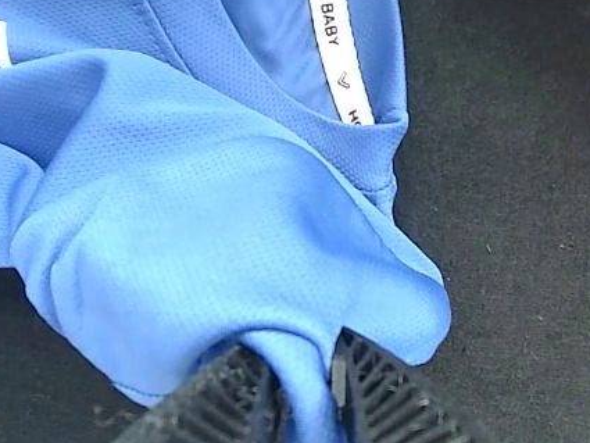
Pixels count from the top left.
### Distance from camera: which is greater, the point at (154, 28) or the point at (264, 327)?
the point at (154, 28)

### Give me the range from the camera to the point at (564, 32).
20.3 cm

### Let me know whether the point at (181, 290) is farther from the camera than 7.7 cm.
yes

### If you measured straight from the point at (564, 32) to the point at (181, 290) with a ruler, what would you get?
15.5 cm

### How far into the scene is the point at (193, 386), counting from the camera?
10.5 cm

### how far away is the point at (342, 2) from the camera in this shot
19.8 cm

### Give the depth of the point at (317, 375) relative to the camera.
11.8 cm

